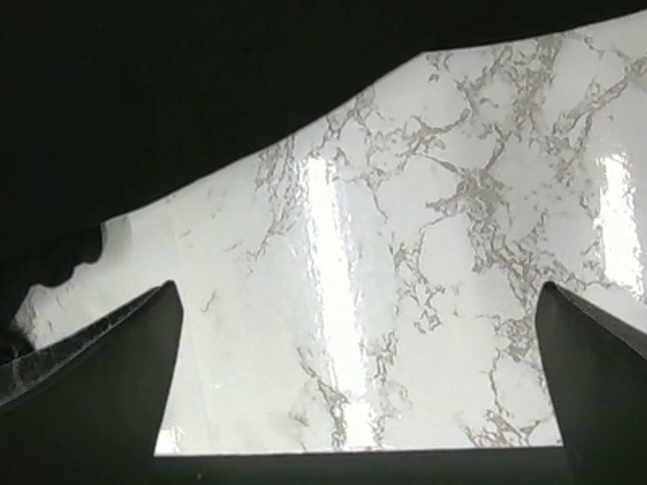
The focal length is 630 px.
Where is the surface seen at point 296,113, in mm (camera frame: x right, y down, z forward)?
(-12, -58, 287)

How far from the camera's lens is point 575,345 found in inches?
4.78

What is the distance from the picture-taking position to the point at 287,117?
0.288 metres

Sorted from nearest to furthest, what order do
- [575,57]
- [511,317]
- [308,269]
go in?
[575,57] → [511,317] → [308,269]

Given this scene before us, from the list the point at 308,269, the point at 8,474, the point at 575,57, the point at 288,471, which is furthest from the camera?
the point at 288,471

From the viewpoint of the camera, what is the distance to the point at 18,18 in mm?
273

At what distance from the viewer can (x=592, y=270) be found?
0.258 metres

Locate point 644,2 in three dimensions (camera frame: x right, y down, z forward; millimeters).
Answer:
(126, -94, 235)

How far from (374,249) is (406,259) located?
0.015 m

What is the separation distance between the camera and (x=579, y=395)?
0.119 m

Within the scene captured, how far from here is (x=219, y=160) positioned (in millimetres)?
301

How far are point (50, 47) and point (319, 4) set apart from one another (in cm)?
11.9

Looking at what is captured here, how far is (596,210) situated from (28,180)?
0.249m

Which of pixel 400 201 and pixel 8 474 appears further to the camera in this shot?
pixel 400 201

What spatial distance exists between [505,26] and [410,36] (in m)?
0.040

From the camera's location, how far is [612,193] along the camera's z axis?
25.1 cm

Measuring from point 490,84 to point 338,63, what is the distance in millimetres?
67

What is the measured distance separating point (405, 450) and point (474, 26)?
0.193m

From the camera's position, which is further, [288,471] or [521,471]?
[288,471]

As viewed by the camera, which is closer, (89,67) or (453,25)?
(453,25)

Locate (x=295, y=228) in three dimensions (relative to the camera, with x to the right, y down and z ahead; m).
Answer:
(-0.013, -0.007, 0.298)

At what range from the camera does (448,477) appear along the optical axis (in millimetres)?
294

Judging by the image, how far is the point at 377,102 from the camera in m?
0.276
